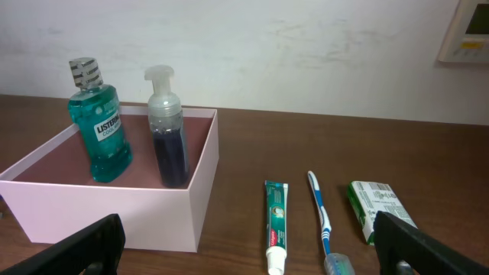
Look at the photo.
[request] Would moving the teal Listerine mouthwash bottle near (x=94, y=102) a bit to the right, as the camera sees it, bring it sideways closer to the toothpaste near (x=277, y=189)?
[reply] Yes
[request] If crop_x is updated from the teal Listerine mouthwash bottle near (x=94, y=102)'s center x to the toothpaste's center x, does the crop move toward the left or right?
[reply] Right
